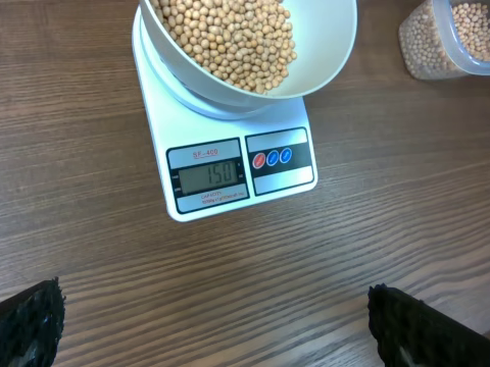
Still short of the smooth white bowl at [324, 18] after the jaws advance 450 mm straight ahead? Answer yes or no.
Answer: no
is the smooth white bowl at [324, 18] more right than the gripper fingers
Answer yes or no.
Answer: yes
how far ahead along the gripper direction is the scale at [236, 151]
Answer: 206 mm
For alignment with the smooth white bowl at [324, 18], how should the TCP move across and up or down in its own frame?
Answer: 83 mm right, 75 mm up
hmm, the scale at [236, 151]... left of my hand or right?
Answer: right
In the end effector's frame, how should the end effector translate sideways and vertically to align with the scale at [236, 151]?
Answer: 10 mm right, 31 mm down
